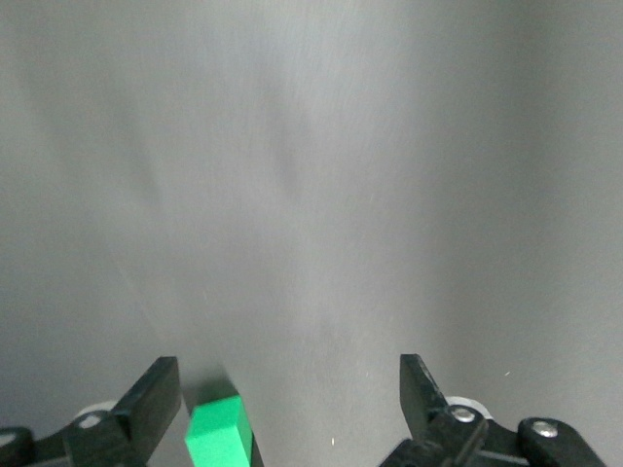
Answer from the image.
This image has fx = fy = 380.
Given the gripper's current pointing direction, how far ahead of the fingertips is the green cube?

83 millimetres

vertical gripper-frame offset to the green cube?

81 millimetres down

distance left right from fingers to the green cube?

54 millimetres to the left

